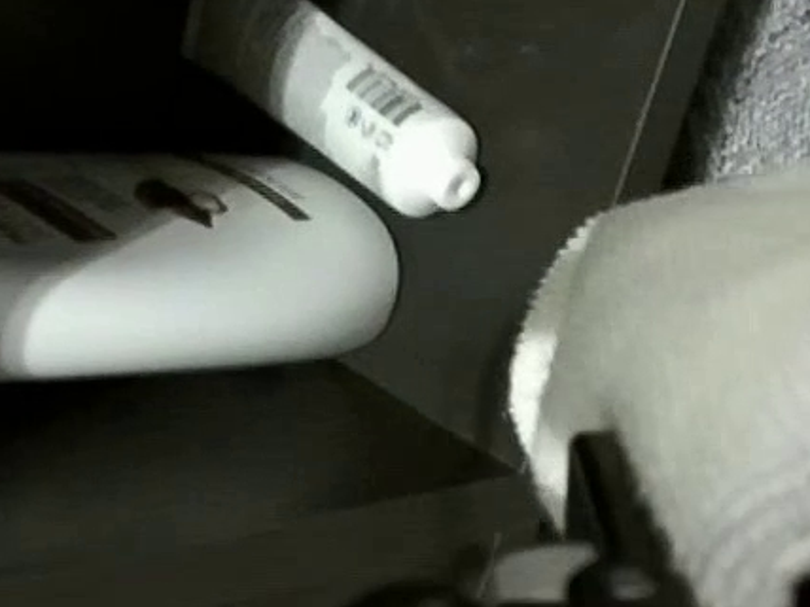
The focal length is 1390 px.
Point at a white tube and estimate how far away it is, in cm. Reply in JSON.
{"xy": [262, 38], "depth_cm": 40.9}
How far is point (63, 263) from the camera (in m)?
0.314
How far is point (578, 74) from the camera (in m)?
0.360
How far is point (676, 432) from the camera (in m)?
0.153
